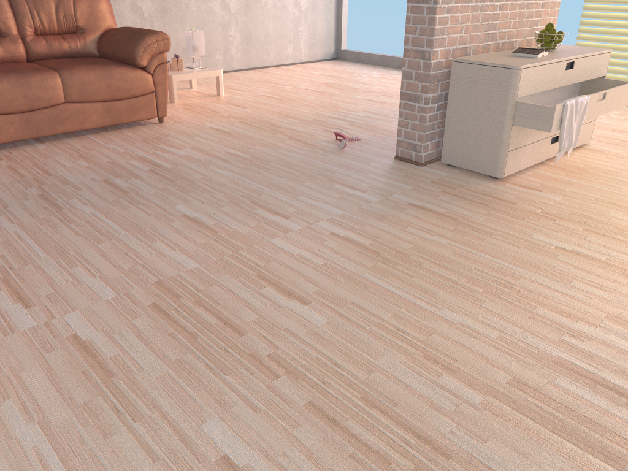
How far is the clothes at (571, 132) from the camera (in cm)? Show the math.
Opposite edges: (572, 98), (557, 161)
Actual size: about 34.7 cm
Size in the image = sqrt((572 - 557)^2 + (161 - 98)^2) = 65 px
Focal length: about 540 px
Depth = focal length * actual size / size in the image = 540 * 34.7 / 65 = 288.3 cm
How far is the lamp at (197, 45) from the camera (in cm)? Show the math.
Opposite edges: (194, 27), (197, 69)
Actual size: about 38.4 cm
Size in the image = sqrt((197 - 194)^2 + (69 - 27)^2) = 42 px
Depth = focal length * actual size / size in the image = 540 * 38.4 / 42 = 493.7 cm
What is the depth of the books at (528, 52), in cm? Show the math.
Opposite edges: (513, 51), (547, 54)
Actual size: about 19.8 cm
Size in the image = sqrt((547 - 513)^2 + (54 - 51)^2) = 34 px
Depth = focal length * actual size / size in the image = 540 * 19.8 / 34 = 314.5 cm
